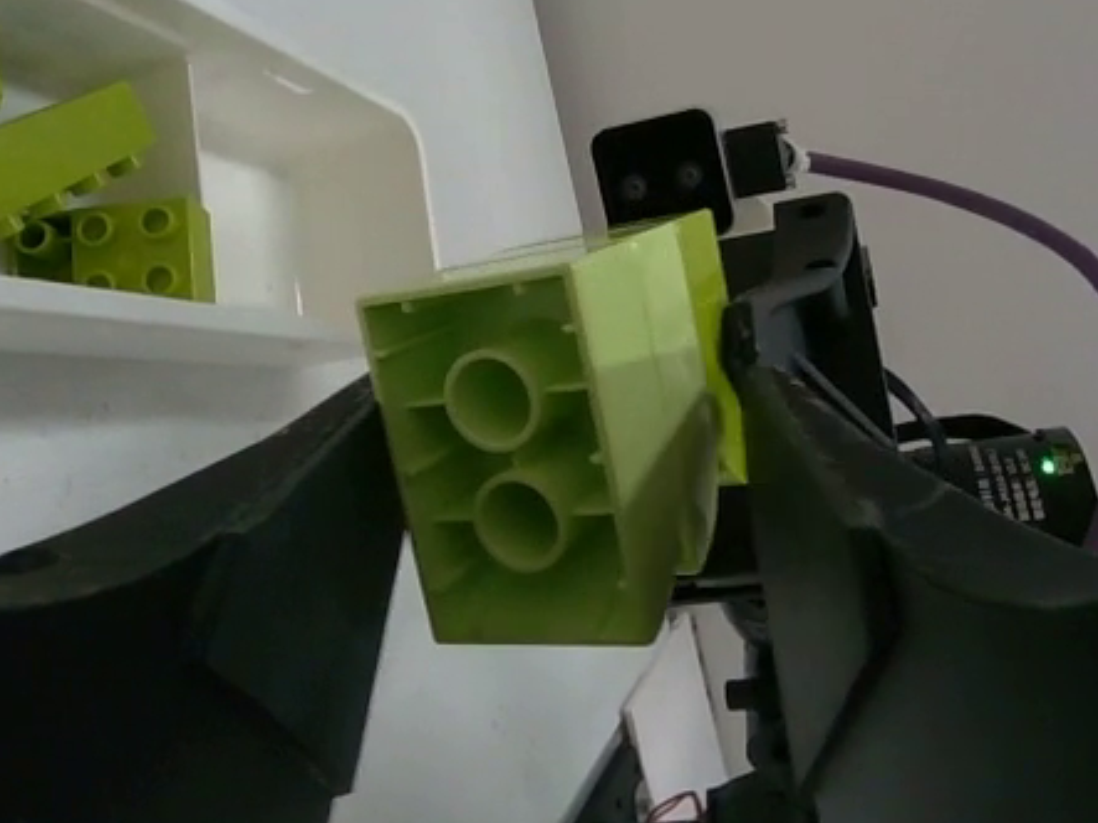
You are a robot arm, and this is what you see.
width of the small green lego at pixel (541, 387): 1.5 inches
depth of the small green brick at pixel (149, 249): 10.2 inches
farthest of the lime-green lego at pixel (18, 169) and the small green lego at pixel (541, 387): the lime-green lego
